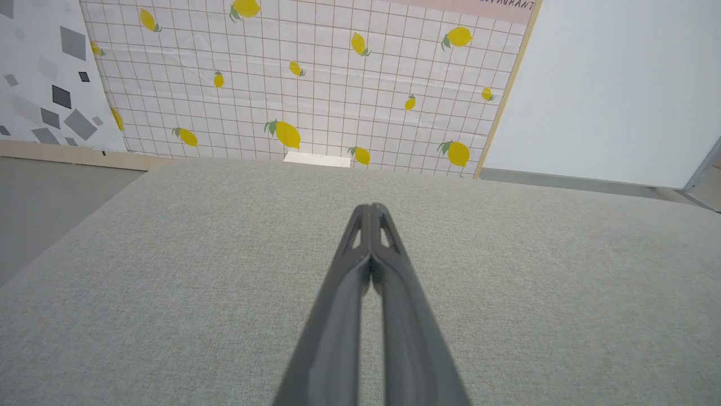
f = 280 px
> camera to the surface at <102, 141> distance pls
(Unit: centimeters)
94 cm
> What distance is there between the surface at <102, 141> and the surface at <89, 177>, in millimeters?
142 mm
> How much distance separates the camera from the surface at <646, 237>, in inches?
14 in
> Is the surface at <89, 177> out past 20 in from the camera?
Yep
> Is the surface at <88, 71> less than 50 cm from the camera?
Nope
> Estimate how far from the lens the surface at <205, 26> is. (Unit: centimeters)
74 cm
